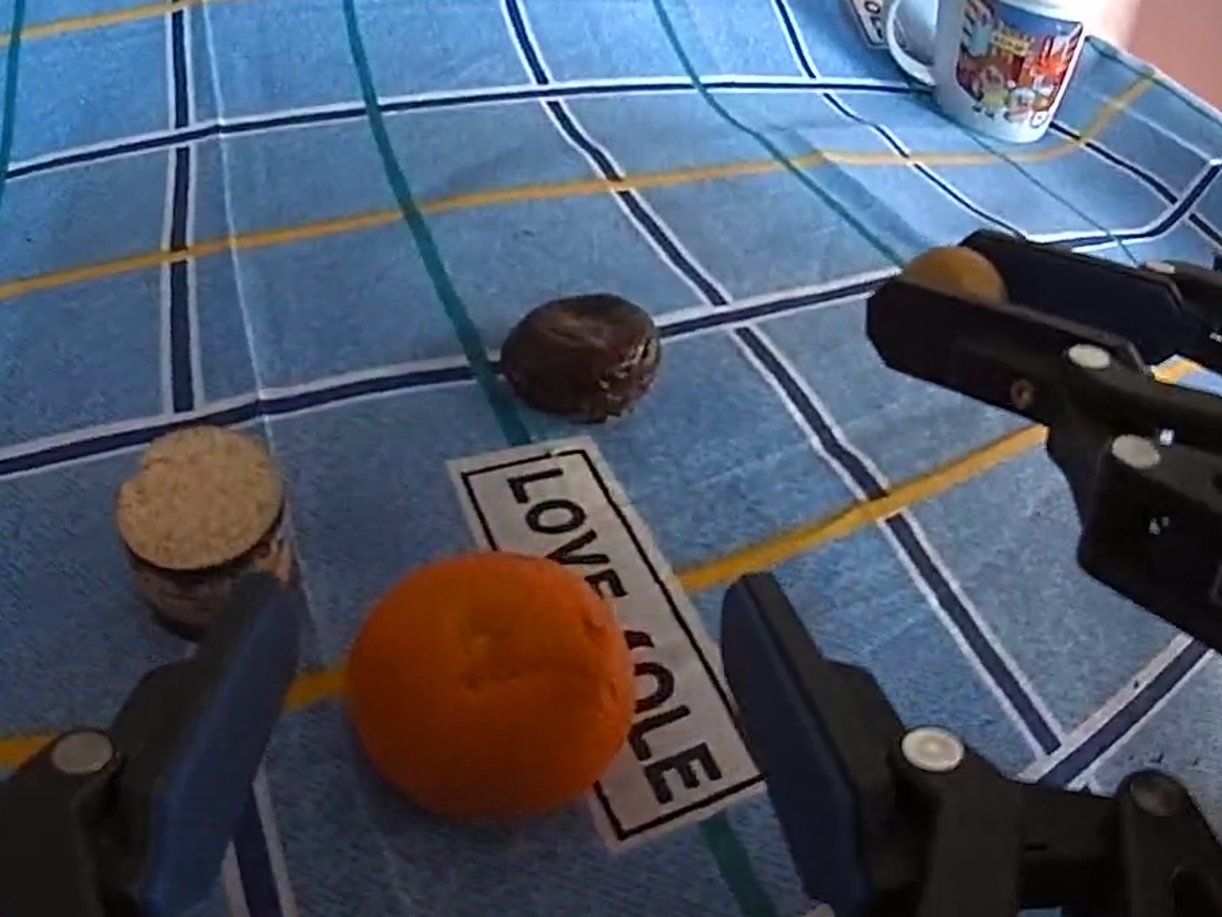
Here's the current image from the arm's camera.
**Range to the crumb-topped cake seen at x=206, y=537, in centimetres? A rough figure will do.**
14

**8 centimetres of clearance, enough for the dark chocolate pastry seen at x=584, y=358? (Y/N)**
Y

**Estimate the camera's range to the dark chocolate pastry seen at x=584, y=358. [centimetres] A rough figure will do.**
19

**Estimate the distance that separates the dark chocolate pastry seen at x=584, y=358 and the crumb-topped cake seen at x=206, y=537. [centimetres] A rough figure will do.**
9

